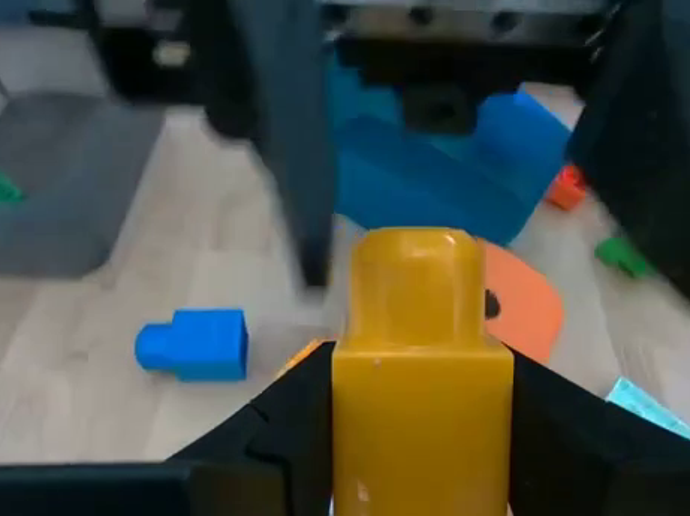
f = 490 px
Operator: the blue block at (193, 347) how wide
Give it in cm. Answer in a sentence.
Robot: It measures about 4.0 cm.
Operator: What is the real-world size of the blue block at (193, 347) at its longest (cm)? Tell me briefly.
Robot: Around 6.0 cm, longest side.
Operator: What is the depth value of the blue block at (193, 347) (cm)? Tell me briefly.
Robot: Roughly 26.1 cm from the viewpoint.
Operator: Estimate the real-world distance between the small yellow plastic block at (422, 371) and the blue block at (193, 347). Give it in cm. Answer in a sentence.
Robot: My estimate is 20.6 cm.
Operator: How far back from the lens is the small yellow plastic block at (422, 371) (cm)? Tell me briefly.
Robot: Estimated at 8.3 cm.
